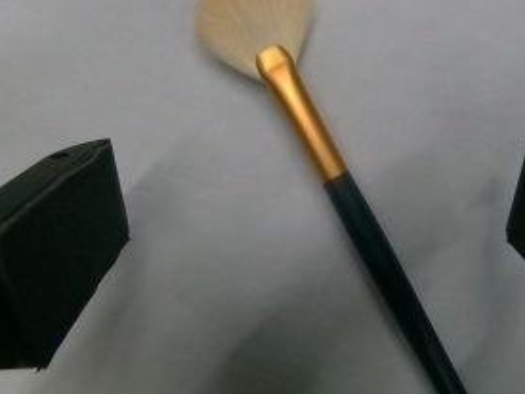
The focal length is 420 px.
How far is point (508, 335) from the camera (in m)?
0.108
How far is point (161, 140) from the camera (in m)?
0.108
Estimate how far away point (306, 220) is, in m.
0.108
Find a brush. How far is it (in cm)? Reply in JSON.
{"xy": [256, 6], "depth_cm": 10.7}
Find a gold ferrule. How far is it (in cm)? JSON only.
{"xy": [275, 62], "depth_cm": 10.2}
